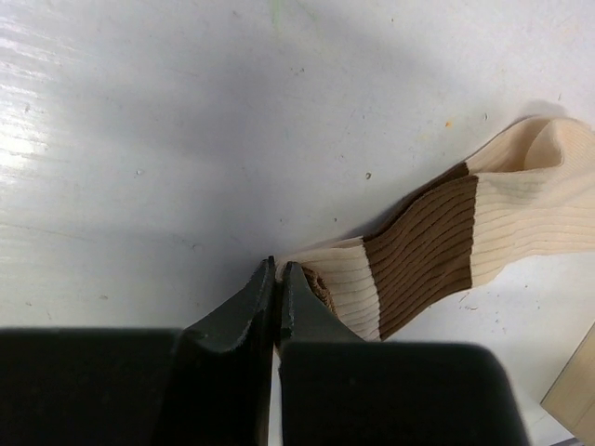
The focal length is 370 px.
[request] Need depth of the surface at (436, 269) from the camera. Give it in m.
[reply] Roughly 0.185 m.
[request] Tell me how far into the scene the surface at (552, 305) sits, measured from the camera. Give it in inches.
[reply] Roughly 11.1 in.
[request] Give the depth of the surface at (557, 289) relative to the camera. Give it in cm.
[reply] Roughly 27.4 cm.
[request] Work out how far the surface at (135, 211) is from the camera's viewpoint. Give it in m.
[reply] Roughly 0.120 m.
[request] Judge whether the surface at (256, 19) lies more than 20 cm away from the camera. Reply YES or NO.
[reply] NO.
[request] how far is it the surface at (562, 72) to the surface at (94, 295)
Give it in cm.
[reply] Roughly 22.5 cm.
